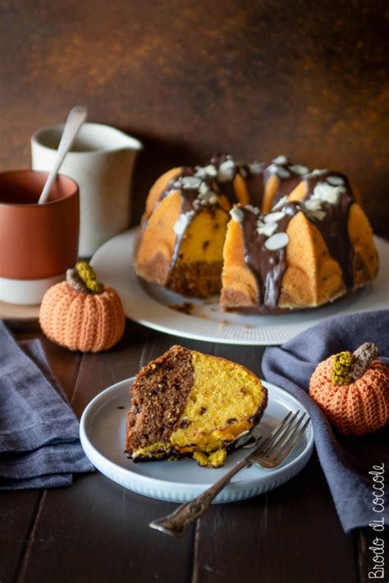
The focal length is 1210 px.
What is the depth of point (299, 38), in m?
1.24
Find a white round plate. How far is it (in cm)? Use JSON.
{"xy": [185, 470], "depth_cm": 85.5}
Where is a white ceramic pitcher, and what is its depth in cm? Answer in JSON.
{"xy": [93, 177], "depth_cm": 122.8}
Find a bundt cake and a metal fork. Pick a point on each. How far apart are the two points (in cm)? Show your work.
Bundt cake: pixel (258, 234), depth ≈ 109.9 cm
Metal fork: pixel (259, 457), depth ≈ 85.0 cm
Difference in the image plane ≈ 16.8 cm
Depth difference = 109.9 − 85.0 = 24.9 cm
Straight-line distance = √(difference in the image plane² + depth difference²) = √(16.8² + 24.9²) = 30.0 cm
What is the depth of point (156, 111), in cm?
128.9
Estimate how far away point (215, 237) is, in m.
1.16
